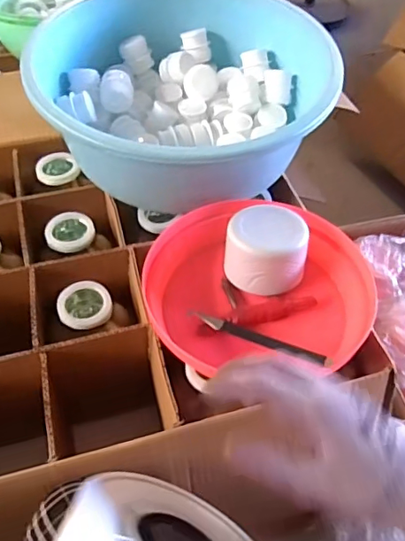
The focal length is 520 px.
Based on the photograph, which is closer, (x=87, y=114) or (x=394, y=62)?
(x=87, y=114)

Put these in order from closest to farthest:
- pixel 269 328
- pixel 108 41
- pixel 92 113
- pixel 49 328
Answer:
pixel 269 328
pixel 49 328
pixel 92 113
pixel 108 41

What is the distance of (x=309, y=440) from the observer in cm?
30.0

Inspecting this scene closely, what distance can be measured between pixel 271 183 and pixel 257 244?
6.57 inches

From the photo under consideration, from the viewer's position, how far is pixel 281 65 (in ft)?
2.385

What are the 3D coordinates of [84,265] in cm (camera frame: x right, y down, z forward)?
(-13.7, -0.6, 60.0)

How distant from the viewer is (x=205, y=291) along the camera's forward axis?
0.560 metres

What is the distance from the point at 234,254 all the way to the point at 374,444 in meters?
0.284

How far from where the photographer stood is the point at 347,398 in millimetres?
312

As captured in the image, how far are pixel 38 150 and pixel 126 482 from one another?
0.515 metres

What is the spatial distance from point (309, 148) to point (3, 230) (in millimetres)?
919

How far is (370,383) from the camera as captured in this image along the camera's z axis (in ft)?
1.661

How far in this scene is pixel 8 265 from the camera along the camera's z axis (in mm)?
633

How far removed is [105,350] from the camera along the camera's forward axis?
0.540m

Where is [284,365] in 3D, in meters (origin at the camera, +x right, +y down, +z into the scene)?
(0.053, 0.061, 0.333)

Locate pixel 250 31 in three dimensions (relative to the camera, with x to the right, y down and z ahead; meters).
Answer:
(0.066, -0.328, 0.732)

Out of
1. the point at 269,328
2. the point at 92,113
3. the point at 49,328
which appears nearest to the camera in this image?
the point at 269,328

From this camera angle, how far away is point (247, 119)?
0.693 meters

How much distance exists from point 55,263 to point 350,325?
1.086ft

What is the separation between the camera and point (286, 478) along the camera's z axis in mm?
294

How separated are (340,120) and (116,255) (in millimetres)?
968

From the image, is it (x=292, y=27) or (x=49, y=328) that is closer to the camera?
(x=49, y=328)

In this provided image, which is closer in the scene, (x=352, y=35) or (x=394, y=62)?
(x=394, y=62)
